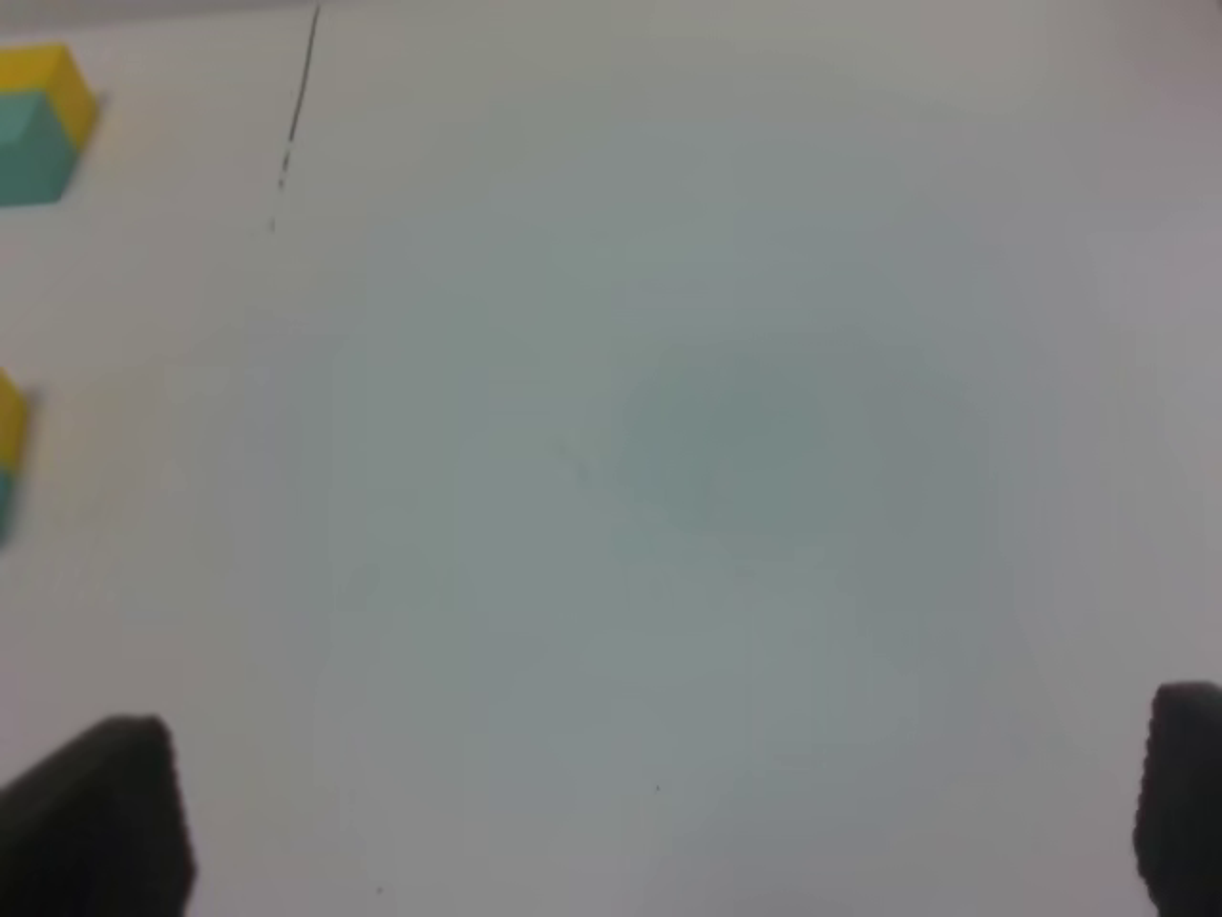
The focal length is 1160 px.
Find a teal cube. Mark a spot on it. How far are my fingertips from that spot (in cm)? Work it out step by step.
Where the fingertips would meet: at (639, 749), depth ≈ 12.0 cm
Teal cube: at (35, 148), depth ≈ 54.5 cm
Forward = object depth − fingertip depth = 54.5 − 12.0 = 42.5 cm
Right of the fingertips ≈ -27.2 cm
Down from the fingertips ≈ -17.5 cm
Distance = √(forward² + right² + down²) = √(42.5² + (-27.2)² + (-17.5)²) = 53.4 cm
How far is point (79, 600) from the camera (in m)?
0.420
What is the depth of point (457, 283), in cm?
51.2
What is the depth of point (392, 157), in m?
0.571
